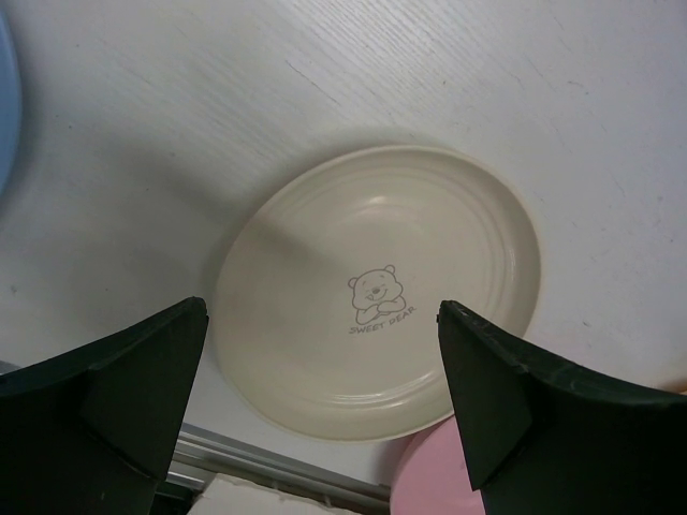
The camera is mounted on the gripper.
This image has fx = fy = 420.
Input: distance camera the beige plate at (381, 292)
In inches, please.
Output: 10.3 inches.
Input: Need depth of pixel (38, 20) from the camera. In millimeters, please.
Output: 173 millimeters.
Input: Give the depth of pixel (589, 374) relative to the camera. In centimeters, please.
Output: 8.2 centimeters.
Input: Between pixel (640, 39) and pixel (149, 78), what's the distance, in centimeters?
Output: 25.9 centimeters.
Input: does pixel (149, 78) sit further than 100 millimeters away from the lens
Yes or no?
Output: Yes.
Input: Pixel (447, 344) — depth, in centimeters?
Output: 13.8 centimeters.
